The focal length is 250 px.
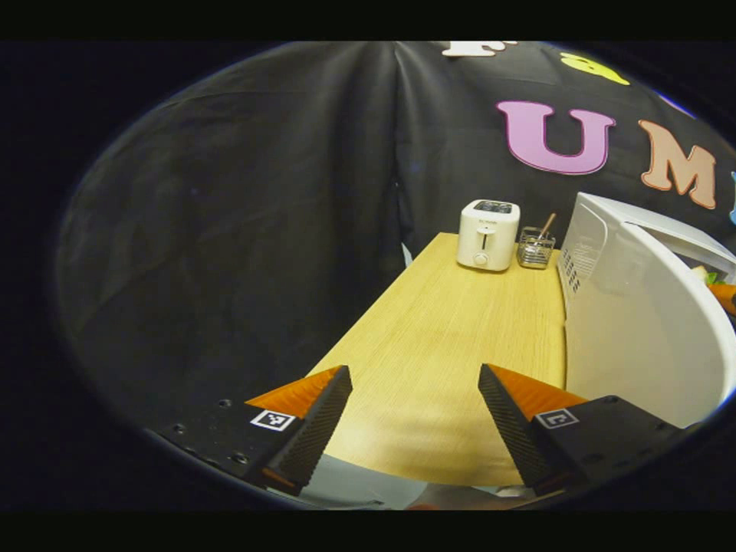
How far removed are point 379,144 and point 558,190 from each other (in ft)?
1.634

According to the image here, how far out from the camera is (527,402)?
0.257 ft

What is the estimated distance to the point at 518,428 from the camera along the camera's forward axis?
0.067 meters

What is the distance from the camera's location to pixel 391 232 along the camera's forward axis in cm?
74.2

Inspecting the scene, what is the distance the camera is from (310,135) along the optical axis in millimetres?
416

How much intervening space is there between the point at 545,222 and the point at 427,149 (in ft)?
1.322

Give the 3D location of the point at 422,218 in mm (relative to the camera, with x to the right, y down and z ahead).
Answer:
(161, -197, 706)

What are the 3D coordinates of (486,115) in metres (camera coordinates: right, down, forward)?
(0.286, -0.498, 0.464)

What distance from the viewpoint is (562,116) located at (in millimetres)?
333

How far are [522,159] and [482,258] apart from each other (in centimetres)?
35.3

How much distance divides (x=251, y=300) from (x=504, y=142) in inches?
28.68

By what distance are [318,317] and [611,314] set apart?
56.3 centimetres

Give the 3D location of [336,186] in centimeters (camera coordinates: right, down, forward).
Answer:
(-7.9, -22.8, 52.1)

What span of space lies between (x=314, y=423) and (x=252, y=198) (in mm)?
414

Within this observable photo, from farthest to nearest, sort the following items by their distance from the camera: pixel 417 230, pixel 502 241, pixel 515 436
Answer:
pixel 417 230, pixel 502 241, pixel 515 436

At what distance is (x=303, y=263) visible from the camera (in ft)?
1.657

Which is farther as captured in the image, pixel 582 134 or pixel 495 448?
pixel 582 134

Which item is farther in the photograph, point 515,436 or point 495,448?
point 495,448

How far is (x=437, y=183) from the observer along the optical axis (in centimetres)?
63.4

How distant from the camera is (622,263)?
0.156 metres

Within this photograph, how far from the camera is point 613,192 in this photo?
34.5 centimetres

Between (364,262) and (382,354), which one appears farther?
(364,262)

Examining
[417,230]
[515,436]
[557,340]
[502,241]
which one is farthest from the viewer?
[417,230]
